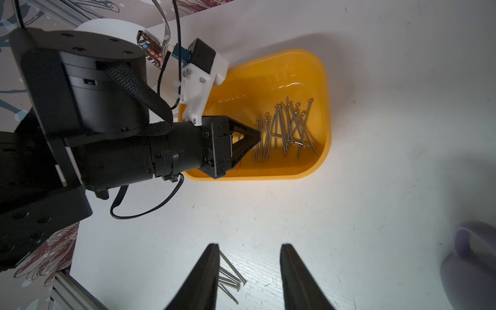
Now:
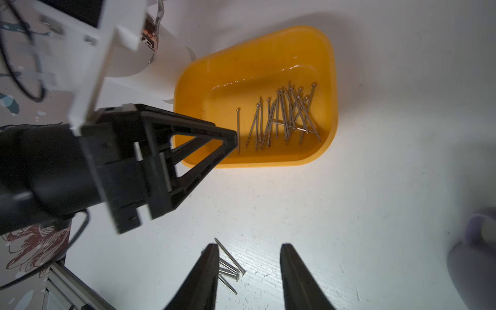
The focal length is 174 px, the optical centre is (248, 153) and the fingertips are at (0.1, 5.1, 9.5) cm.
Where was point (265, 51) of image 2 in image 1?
[264, 71]
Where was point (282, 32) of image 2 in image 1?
[279, 55]
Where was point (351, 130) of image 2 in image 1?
[346, 144]
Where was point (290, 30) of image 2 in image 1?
[286, 53]
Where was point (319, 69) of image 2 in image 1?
[314, 87]
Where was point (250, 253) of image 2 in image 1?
[251, 263]
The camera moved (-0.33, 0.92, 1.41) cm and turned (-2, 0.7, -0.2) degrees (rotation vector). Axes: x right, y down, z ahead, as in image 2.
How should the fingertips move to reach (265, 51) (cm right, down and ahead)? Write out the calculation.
Match in image 1: (264, 71)
Lens distortion: small, but non-square pixels can throw off triangulation
Depth by eye ≈ 25.3 cm
Right of the camera ≈ 2.5 cm
Down from the camera ≈ -13.8 cm
From the fingertips = (right, down, depth) − fingertips = (2.5, -13.8, 25.3) − (0.1, 5.1, 9.5) = (2.4, -18.9, 15.8) cm
Would closing now pinch that exact spot? no
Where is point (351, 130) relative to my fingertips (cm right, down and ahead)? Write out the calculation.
Match in image 1: (346, 144)
Lens distortion: small
With the camera's turn undone = (346, 144) rotated by (2, -0.7, 0.2) degrees = (343, 138)
Parallax in x = 343 − 351 = -8 px, too small to triangulate
Depth by eye ≈ 24.1 cm
Right of the camera ≈ 14.2 cm
Down from the camera ≈ -2.9 cm
From the fingertips = (right, down, depth) − fingertips = (14.2, -2.9, 24.1) − (0.1, 5.1, 9.5) = (14.1, -8.0, 14.6) cm
Would closing now pinch that exact spot? no
